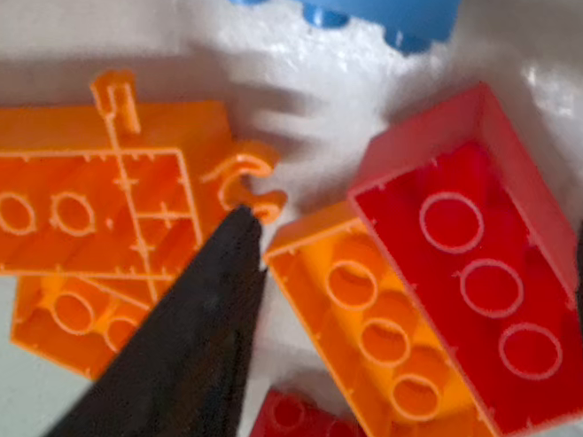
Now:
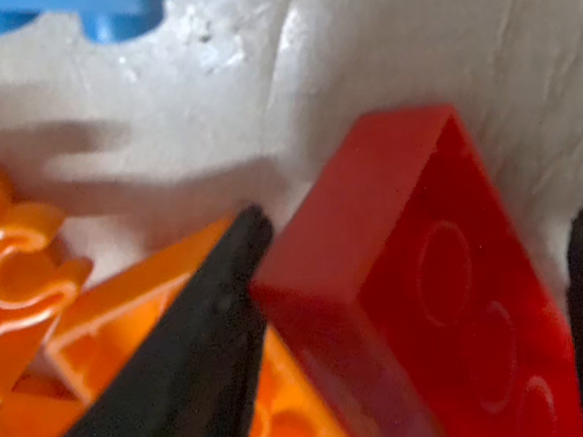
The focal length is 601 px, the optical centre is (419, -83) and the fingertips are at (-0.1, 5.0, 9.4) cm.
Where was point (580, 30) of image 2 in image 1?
out of view
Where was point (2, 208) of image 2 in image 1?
[230, 138]
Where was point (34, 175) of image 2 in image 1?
[245, 120]
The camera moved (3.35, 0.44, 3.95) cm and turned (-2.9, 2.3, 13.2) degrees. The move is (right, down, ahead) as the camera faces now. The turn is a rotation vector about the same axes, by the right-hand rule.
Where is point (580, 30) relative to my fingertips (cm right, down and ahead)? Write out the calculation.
Same point in image 1: out of view, so can't triangulate
Depth ≈ 9.6 cm
Right of the camera = (x − centre x) × depth ÷ focal length = (580 − 419) × 9.6 ÷ 601 = 2.6 cm
Down from the camera = (y − centre y) × depth ÷ focal length = (30 − (-83)) × 9.6 ÷ 601 = 1.8 cm
From the fingertips = (right, down, depth) − fingertips = (2.6, 1.8, 9.6) − (-0.1, 5.0, 9.4) = (2.7, -3.2, 0.2) cm
Between the fingers? no
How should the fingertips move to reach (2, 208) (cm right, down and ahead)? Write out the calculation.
Same point in image 1: (230, 138)
Lens distortion: small
Corrected for the turn = (230, 138) rotated by (2.9, -2.3, -13.2) degrees = (259, 146)
Disparity in x = 259 − 2 = 257 px
Pixels from centre = 259 − 419 = -160 px
Depth = (focal length × move right − pixels from centre × move ahead) ÷ disparity = (601 × 3.35 − (-160) × 3.95) ÷ 257 = (2013.35 − (-632)) ÷ 257 = 2645.35 ÷ 257 = 10.3 cm
Right of the camera ≈ -7.2 cm
Down from the camera ≈ 4.7 cm
From the fingertips = (right, down, depth) − fingertips = (-7.2, 4.7, 10.3) − (-0.1, 5.0, 9.4) = (-7.1, -0.3, 0.9) cm
Between the fingers? no
